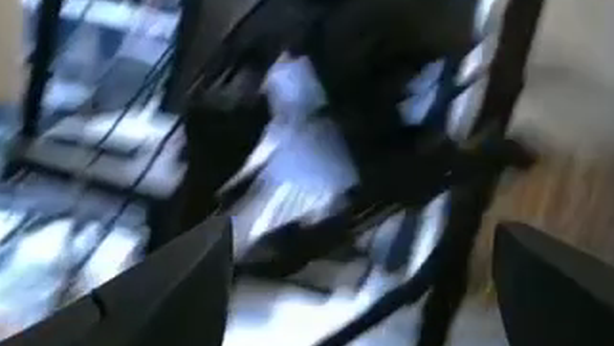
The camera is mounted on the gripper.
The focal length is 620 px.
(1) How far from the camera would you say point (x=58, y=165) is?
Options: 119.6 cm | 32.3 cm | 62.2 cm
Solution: 119.6 cm
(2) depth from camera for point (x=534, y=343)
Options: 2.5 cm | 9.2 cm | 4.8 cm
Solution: 9.2 cm
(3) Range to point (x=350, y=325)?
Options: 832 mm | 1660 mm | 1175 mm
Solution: 832 mm
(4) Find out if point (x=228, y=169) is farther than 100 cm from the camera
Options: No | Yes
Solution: No
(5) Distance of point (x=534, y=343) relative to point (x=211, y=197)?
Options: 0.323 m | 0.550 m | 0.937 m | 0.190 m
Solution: 0.550 m
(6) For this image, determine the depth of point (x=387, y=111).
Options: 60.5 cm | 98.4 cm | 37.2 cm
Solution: 37.2 cm
